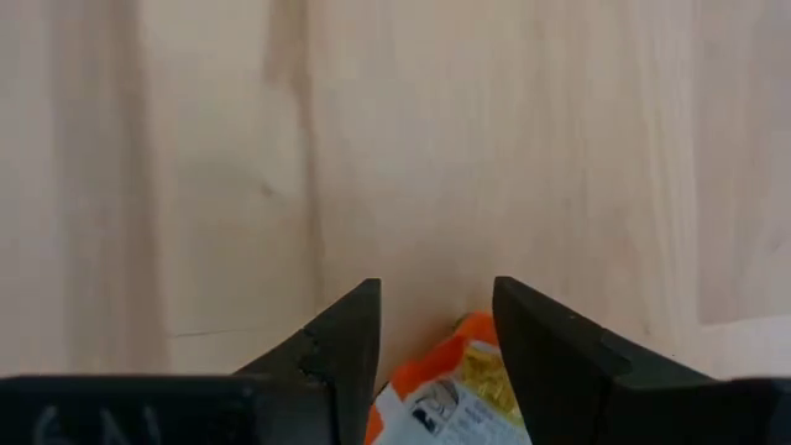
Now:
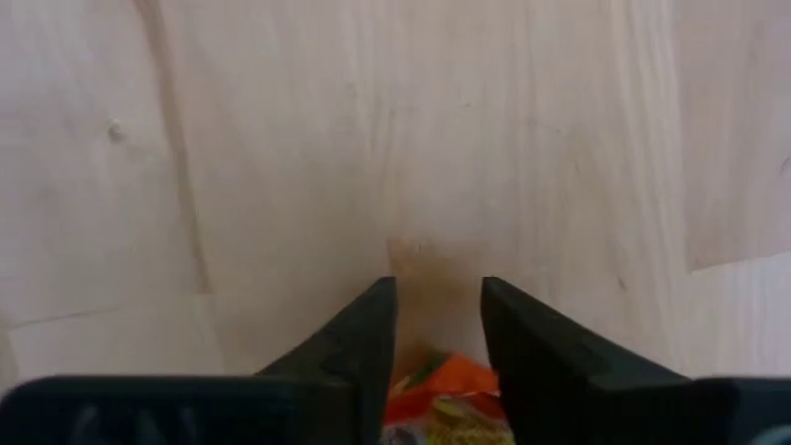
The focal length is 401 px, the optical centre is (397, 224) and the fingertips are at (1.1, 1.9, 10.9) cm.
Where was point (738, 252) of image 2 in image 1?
[742, 314]
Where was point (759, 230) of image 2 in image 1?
[758, 297]
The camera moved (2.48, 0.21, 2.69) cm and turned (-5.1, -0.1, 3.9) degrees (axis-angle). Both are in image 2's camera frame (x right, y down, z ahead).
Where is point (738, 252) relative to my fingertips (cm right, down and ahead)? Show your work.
In image 1: (742, 314)
Lens distortion: small
With the camera's turn undone = (742, 314) rotated by (5.1, 0.1, -3.9) degrees = (743, 254)
Disparity in x = 743 - 738 = 5 px, too small to triangulate
Estimated depth ~ 12.2 cm
Right of the camera = (x - centre x) * depth / focal length = (738 - 397) * 12.2 / 401 = 10.4 cm
Down from the camera = (y - centre y) * depth / focal length = (252 - 224) * 12.2 / 401 = 0.9 cm
From the fingertips = (right, down, depth) - fingertips = (10.4, 0.9, 12.2) - (1.1, 1.9, 10.9) = (9.3, -1.0, 1.3) cm
If I closed now, would that point be between the fingertips? no
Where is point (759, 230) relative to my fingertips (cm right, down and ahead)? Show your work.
In image 1: (758, 297)
Lens distortion: small
With the camera's turn undone = (758, 297) rotated by (5.1, 0.1, -3.9) degrees = (759, 236)
Disparity in y = 236 - 230 = 6 px, too small to triangulate
Estimated depth ~ 12.2 cm
Right of the camera ~ 11.2 cm
Down from the camera ~ 0.2 cm
From the fingertips = (right, down, depth) - fingertips = (11.2, 0.2, 12.2) - (1.1, 1.9, 10.9) = (10.1, -1.7, 1.3) cm
If I closed now, would that point be between the fingertips? no
